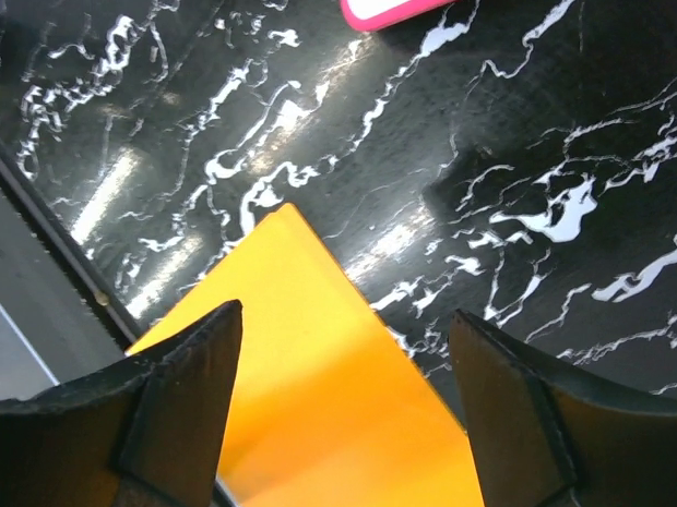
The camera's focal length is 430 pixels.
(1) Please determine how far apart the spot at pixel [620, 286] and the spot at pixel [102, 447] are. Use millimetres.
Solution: 263mm
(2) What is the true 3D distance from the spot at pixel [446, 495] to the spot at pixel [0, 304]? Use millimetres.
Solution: 510mm
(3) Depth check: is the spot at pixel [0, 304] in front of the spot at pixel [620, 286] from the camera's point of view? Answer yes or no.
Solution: no
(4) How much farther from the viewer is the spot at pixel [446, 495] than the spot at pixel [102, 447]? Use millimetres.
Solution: 251mm
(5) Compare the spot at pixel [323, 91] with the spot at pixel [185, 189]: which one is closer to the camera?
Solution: the spot at pixel [323, 91]
